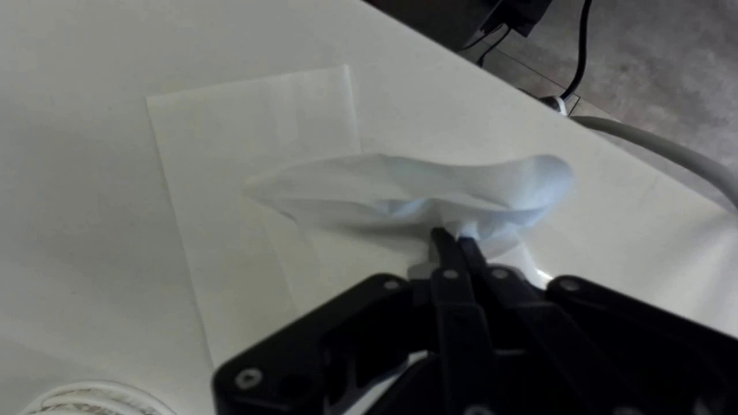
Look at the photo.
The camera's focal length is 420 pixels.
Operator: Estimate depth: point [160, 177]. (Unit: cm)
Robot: Looks like 17.5 centimetres.
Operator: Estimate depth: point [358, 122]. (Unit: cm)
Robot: Looks like 17.0 centimetres.
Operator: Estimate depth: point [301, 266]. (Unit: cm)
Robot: Looks like 18.2 centimetres.
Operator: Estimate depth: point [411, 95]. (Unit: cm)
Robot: Looks like 16.8 centimetres.
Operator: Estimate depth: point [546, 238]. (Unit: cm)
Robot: Looks like 17.8 centimetres.
